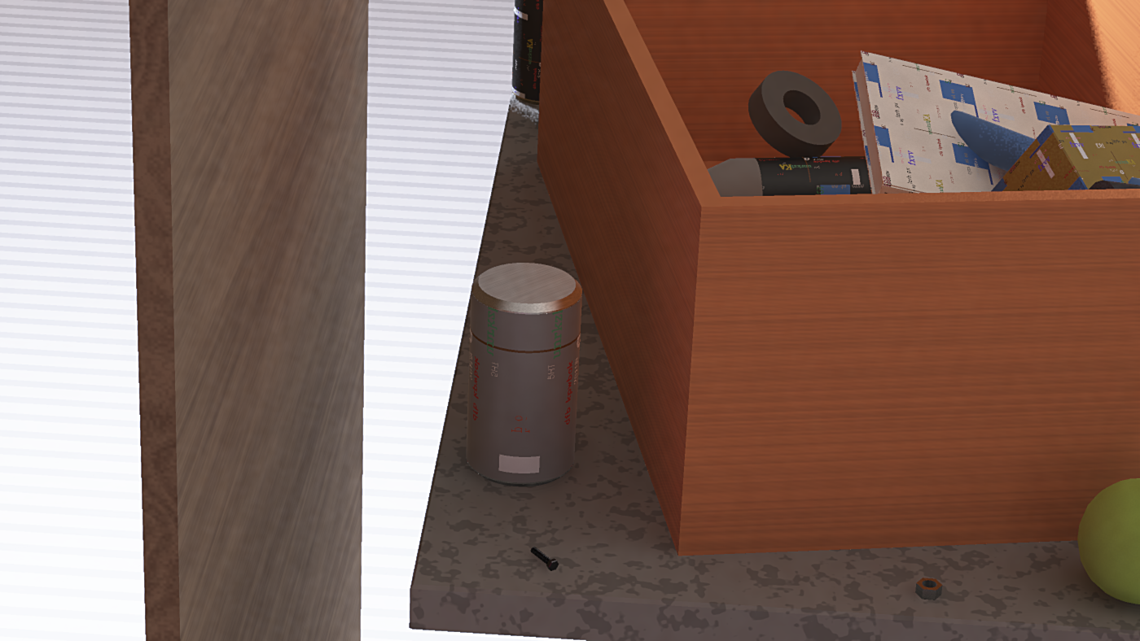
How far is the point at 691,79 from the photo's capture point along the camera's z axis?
85.17 inches

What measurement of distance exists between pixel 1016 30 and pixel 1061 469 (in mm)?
606

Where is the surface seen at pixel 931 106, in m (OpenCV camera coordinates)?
(0.232, -0.138, 1.836)

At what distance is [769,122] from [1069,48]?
0.249m

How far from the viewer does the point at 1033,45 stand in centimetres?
219.3

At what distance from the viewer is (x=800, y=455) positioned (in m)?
1.637

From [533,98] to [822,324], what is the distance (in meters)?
0.731

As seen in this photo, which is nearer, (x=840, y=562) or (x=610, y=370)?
(x=840, y=562)

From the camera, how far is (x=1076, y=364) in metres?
1.637

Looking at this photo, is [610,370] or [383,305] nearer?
[610,370]

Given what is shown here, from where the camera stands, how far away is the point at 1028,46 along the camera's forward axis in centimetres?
219.3

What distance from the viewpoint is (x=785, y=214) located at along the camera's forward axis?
156.9cm

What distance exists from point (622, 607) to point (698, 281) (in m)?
0.190

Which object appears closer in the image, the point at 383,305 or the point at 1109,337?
the point at 1109,337

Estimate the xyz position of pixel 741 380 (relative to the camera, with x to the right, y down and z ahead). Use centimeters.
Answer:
(9.7, 3.4, 161.0)

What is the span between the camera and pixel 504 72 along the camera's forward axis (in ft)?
14.743

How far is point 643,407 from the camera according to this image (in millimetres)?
1754

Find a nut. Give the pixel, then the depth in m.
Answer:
[928, 589], 1.618 m

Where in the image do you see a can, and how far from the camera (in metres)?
(523, 373), 1.683 metres
